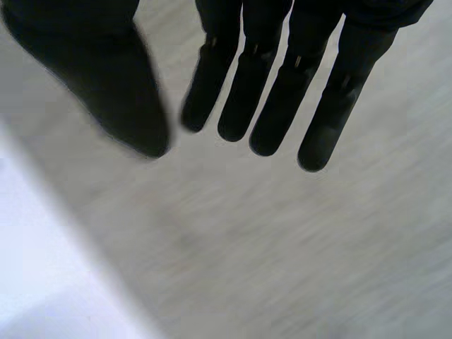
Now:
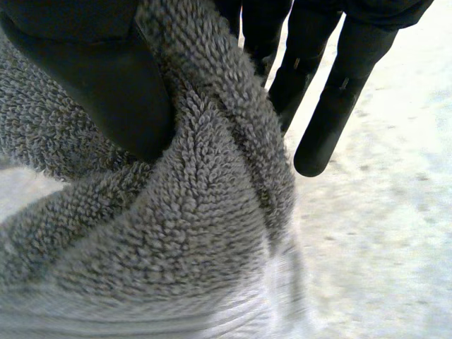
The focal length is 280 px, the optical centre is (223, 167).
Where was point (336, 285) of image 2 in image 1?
[302, 187]
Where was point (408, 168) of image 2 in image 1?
[396, 93]
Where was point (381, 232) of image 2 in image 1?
[354, 148]
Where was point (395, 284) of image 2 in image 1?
[356, 194]
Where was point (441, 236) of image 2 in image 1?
[408, 159]
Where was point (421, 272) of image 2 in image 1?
[381, 188]
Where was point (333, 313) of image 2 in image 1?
[294, 210]
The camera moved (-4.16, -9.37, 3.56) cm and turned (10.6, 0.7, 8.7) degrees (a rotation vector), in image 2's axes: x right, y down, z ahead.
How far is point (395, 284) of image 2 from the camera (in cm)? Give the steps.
Match in image 1: (356, 194)
Lens distortion: small
Corrected for the turn = (356, 194) rotated by (-10.6, -0.7, -8.7) degrees = (362, 226)
Shift in y = 226 − 284 = -58 px
Pixels from centre = 226 − 167 = 59 px
Depth = (focal length × move down − pixels from centre × move ahead) ÷ shift = (280 × (-9.37) − 59 × 3.56) ÷ (-58) = (-2623.6 − 210.04) ÷ (-58) = -2833.64 ÷ (-58) = 48.9 cm
